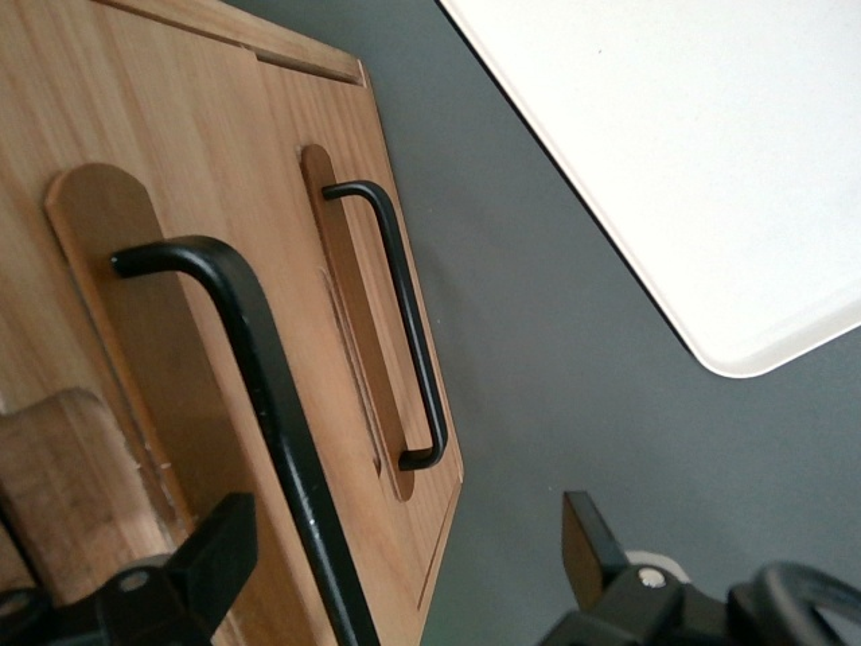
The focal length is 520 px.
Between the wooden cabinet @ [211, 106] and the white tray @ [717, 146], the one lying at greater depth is the white tray.
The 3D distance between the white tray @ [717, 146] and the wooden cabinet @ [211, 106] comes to 304 millimetres.
